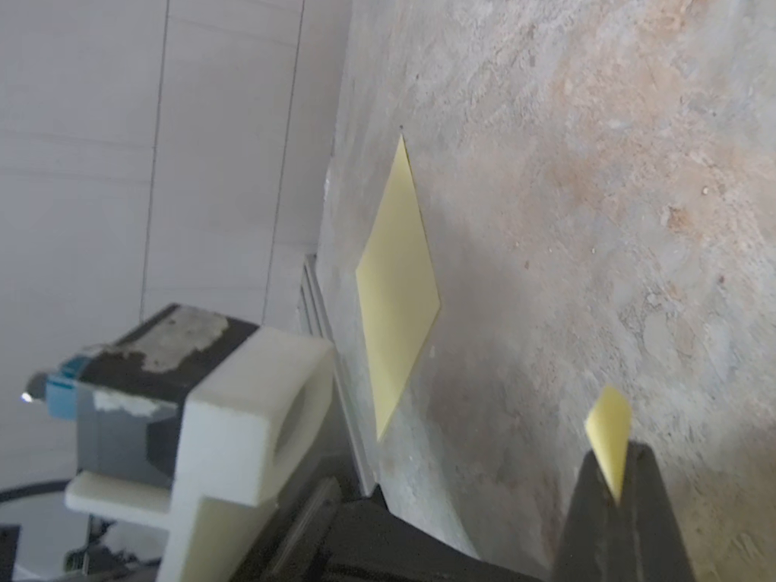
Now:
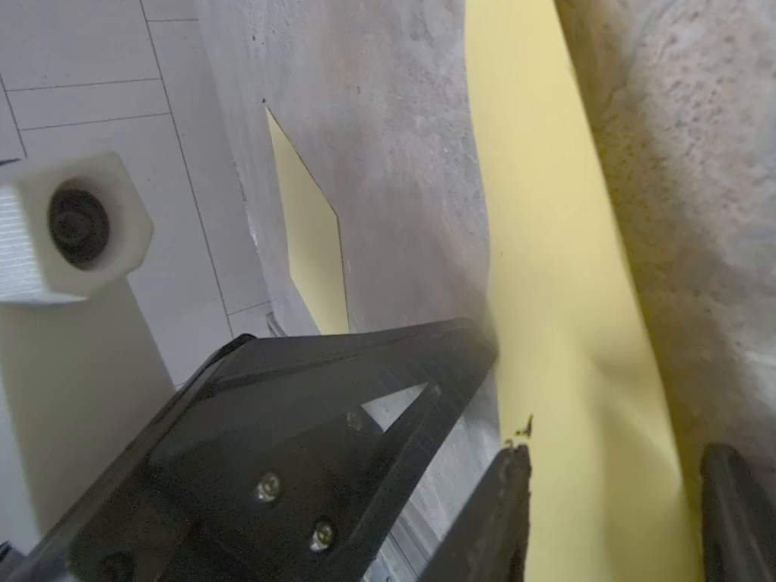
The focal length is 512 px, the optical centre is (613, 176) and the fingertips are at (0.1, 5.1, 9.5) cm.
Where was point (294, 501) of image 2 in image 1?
out of view
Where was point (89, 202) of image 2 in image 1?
[298, 406]
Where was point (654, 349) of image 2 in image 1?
out of view
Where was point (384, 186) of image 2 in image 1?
[516, 361]
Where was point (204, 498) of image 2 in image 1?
out of view
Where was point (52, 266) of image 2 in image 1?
[265, 479]
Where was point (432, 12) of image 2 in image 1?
[656, 332]
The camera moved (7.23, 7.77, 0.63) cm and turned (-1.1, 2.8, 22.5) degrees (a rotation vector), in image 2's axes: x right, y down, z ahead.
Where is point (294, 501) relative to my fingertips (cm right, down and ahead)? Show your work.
Match in image 1: out of view, so can't triangulate
Estimated depth ≈ 15.1 cm
Right of the camera ≈ -9.4 cm
Down from the camera ≈ 8.9 cm
Offset = (right, down, depth) - fingertips = (-9.4, 8.9, 15.1) - (0.1, 5.1, 9.5) = (-9.5, 3.8, 5.6) cm
Between the fingers? no
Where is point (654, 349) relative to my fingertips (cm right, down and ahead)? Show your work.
Match in image 1: out of view, so can't triangulate
Estimated depth ≈ 10.5 cm
Right of the camera ≈ 0.8 cm
Down from the camera ≈ 3.3 cm
Offset = (right, down, depth) - fingertips = (0.8, 3.3, 10.5) - (0.1, 5.1, 9.5) = (0.7, -1.8, 1.0) cm
Between the fingers? no
